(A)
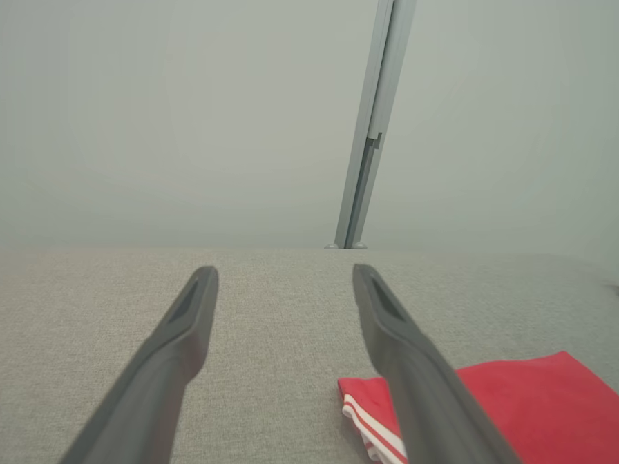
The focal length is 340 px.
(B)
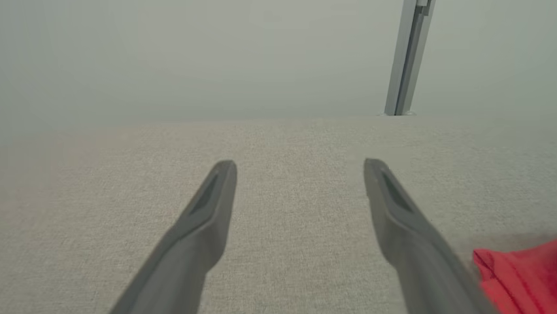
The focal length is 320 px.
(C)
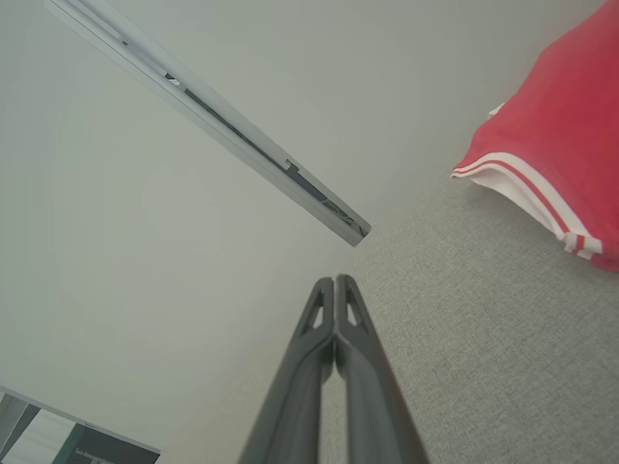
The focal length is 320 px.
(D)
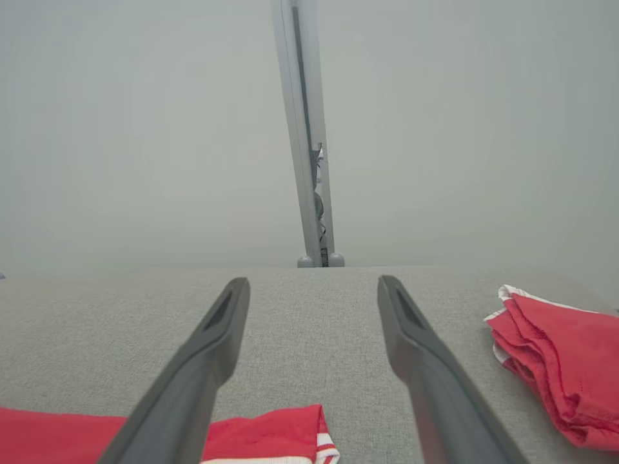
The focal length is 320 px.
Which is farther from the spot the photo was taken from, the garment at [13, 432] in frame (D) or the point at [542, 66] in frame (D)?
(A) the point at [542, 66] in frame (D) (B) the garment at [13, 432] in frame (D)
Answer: (A)
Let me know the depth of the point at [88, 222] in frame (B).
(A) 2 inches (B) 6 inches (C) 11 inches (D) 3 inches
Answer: (C)
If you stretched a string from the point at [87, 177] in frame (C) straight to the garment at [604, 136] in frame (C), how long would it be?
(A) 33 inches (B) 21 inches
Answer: (A)
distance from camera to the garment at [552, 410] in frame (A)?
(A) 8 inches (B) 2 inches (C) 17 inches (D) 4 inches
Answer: (A)
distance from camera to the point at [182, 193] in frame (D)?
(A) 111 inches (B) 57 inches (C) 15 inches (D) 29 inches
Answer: (D)
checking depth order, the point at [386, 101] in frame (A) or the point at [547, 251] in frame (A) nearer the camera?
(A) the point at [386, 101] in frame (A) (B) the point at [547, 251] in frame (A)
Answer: (A)
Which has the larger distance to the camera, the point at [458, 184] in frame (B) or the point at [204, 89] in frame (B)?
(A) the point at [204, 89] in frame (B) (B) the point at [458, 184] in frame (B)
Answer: (A)
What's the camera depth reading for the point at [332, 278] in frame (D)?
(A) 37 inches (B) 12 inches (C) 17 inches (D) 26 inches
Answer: (C)
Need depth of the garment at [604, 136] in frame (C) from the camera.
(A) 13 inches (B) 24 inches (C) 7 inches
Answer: (C)
